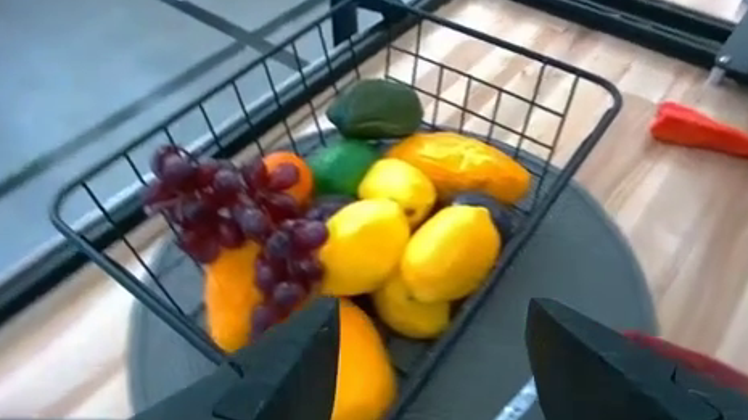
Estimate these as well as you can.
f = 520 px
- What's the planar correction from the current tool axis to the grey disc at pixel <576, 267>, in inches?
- right 4.9 inches / down 4.0 inches
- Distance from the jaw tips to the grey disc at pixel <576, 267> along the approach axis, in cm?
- roughly 25.9 centimeters
